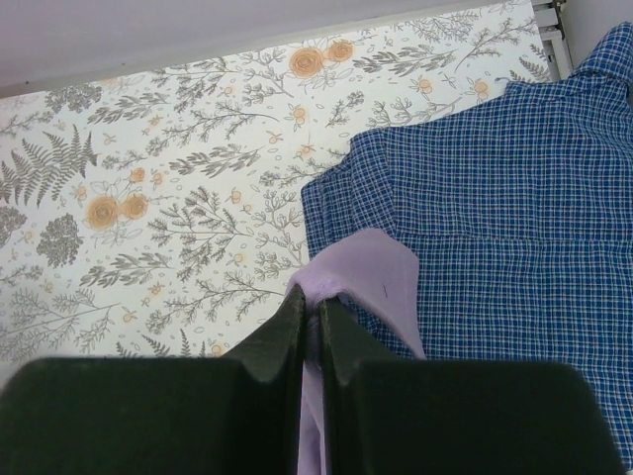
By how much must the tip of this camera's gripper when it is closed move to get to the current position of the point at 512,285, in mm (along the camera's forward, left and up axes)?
(182, -169, -18)

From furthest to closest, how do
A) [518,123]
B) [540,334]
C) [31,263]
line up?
1. [31,263]
2. [518,123]
3. [540,334]

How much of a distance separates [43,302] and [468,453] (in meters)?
0.511

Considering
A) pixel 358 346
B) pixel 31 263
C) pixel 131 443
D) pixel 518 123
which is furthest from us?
pixel 31 263

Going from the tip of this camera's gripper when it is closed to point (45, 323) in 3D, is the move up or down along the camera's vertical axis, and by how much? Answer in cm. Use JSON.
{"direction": "down", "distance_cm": 7.0}

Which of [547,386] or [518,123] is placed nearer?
[547,386]

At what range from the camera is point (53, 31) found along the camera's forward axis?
448 mm

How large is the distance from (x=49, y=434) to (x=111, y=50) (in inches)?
22.49

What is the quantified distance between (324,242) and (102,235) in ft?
0.838

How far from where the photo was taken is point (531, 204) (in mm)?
337

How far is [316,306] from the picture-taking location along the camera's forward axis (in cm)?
12.3

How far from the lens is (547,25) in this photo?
426mm

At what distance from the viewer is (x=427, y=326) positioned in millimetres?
334

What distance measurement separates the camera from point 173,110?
1.509 feet

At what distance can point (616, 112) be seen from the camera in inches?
13.22

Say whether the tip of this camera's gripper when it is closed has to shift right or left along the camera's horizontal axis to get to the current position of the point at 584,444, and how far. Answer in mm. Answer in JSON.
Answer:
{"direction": "right", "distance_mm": 22}

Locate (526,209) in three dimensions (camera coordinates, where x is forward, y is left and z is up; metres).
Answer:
(0.338, -0.184, 0.029)

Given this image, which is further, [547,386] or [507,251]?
[507,251]

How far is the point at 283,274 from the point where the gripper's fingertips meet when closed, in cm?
24.4

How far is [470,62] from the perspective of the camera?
16.20 inches

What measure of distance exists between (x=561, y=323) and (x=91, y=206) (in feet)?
1.615

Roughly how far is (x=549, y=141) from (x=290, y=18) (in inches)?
12.39

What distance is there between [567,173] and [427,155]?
0.388ft

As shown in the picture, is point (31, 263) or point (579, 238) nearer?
point (579, 238)

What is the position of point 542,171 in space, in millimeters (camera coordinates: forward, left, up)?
(338, -198, 62)

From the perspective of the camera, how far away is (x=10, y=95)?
513mm

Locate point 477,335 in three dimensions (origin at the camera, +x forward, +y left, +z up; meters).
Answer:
(0.324, -0.134, -0.079)
